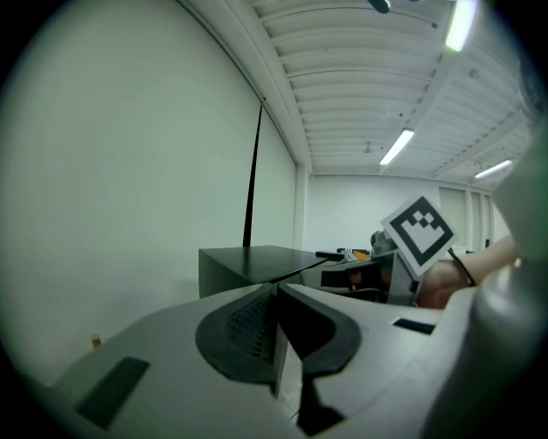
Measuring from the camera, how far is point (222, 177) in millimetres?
867

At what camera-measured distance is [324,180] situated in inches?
147.75

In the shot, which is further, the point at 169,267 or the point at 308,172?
the point at 308,172

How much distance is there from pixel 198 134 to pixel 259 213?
89.3cm

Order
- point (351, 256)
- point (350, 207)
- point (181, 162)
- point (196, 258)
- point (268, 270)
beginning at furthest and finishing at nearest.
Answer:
point (350, 207)
point (351, 256)
point (196, 258)
point (181, 162)
point (268, 270)

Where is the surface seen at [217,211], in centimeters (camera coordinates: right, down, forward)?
(-38.0, -5.6, 84.3)

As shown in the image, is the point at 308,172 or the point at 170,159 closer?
the point at 170,159

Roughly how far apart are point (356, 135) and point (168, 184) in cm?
299.6

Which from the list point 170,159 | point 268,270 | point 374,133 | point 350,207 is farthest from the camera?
point 350,207

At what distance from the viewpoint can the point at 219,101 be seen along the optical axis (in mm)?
722

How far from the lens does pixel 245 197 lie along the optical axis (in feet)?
3.765

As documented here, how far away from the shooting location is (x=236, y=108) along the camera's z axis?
89.9 centimetres

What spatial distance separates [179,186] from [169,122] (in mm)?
331

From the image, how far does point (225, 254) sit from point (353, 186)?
406.0 cm

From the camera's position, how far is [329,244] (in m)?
3.576

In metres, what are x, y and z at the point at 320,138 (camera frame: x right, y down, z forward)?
(0.951, -1.664, 2.384)

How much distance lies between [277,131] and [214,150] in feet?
4.558

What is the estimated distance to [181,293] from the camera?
23.00 inches

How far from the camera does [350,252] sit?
3247 mm

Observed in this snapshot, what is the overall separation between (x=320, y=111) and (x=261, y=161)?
1.417 metres

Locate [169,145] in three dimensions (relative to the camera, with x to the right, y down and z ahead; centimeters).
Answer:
(-50.5, -35.6, 48.8)

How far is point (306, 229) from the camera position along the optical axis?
3.255 m

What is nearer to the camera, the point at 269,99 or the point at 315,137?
the point at 269,99
